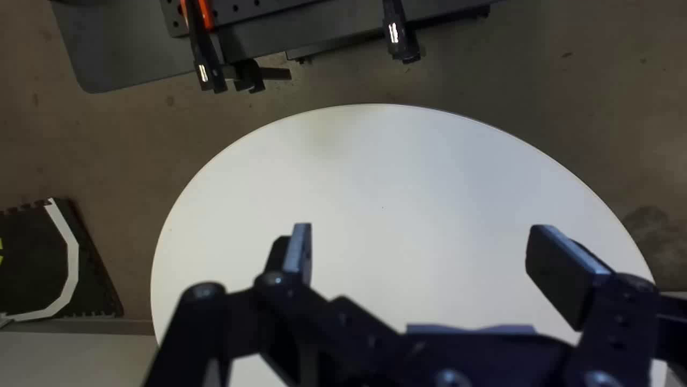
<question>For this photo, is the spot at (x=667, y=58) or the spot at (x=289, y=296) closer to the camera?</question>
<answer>The spot at (x=289, y=296).</answer>
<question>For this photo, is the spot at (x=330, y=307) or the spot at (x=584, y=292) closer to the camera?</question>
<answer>The spot at (x=330, y=307).</answer>
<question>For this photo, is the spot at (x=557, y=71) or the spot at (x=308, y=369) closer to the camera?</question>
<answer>The spot at (x=308, y=369).</answer>
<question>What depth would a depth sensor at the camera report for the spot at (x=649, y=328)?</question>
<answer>About 9.1 centimeters.</answer>
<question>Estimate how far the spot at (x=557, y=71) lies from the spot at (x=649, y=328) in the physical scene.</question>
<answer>About 100.5 centimeters.</answer>
